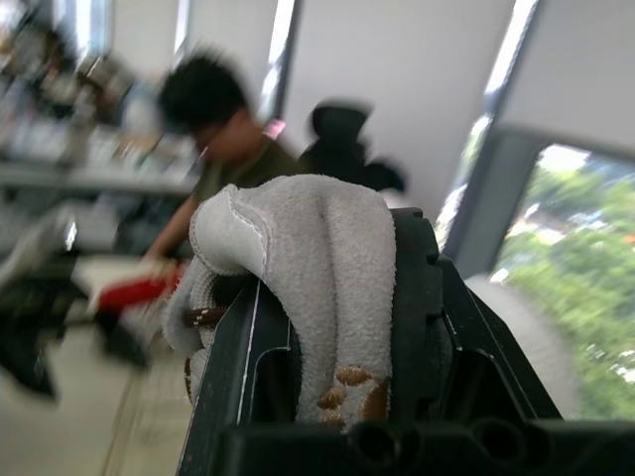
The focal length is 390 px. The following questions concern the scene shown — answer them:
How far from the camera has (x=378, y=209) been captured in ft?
0.25

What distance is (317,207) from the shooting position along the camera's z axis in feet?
0.24

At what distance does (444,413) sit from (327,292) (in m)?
0.03

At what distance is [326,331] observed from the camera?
0.06 m

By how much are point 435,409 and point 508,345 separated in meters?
0.02

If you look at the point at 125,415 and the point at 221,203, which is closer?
the point at 221,203

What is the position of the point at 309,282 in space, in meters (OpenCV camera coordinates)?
(-0.001, 0.007, 0.063)

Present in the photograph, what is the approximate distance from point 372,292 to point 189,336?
51 millimetres

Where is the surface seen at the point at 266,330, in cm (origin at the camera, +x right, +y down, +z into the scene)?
(-0.8, 1.5, 6.1)

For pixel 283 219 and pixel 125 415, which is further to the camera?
pixel 125 415

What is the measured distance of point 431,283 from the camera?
6.9 cm

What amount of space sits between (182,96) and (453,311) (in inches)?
34.56

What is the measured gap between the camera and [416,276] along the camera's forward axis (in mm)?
70

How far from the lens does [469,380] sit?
61 mm

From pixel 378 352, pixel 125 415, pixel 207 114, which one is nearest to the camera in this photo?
pixel 378 352

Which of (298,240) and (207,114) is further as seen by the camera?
(207,114)

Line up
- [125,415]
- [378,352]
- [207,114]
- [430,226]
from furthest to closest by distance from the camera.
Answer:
[207,114], [125,415], [430,226], [378,352]

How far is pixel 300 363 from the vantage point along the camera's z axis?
2.37 inches

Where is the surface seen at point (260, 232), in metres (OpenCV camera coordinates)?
(-0.010, -0.001, 0.068)

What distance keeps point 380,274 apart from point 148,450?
0.41 metres

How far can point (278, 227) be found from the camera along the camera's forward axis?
6.7 cm

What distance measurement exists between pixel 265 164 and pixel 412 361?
0.87 meters

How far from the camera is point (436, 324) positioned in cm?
6.6
